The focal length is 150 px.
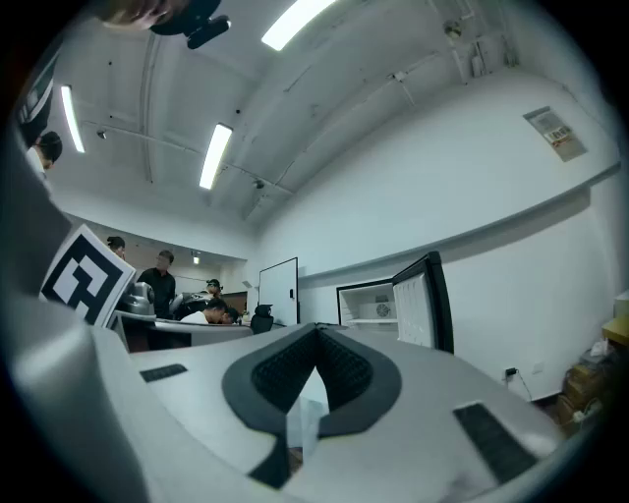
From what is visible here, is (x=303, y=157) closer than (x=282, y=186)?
Yes

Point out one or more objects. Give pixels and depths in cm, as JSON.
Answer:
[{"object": "fridge", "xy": [378, 307], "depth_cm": 90.2}]

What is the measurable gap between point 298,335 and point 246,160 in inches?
106.12

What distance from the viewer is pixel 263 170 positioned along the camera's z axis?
228.5cm

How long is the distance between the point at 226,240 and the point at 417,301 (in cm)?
372.2

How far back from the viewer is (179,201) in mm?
2551

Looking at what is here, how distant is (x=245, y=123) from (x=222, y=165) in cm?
92.4

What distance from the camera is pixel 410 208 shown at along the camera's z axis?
111.2 cm

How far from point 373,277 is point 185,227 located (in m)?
3.697

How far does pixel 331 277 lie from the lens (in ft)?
5.826

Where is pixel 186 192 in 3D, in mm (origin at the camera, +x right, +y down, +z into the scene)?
(-2982, -1348, 2675)

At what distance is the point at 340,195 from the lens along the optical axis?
1.763 m

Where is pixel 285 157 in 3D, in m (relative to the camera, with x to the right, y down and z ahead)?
(-0.460, -1.444, 2.077)

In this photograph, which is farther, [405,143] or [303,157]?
[303,157]

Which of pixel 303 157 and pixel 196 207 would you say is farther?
pixel 196 207

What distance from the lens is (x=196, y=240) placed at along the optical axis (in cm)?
274.8

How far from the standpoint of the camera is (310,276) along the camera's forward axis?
196.0cm

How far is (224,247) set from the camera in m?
3.145
